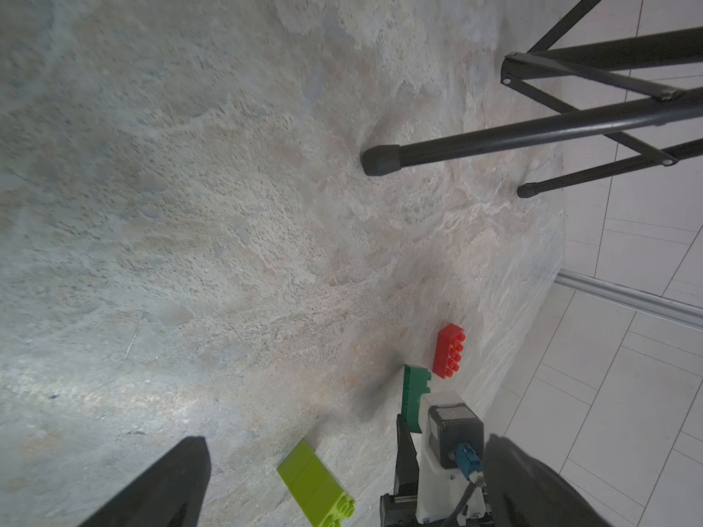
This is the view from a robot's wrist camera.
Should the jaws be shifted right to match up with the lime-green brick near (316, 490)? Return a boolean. False
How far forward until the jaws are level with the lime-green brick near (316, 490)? Around 7.5 cm
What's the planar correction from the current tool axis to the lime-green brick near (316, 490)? 2.4 cm to the left; 15.3 cm down
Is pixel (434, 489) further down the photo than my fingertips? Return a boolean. True
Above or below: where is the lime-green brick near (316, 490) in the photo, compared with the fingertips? Below
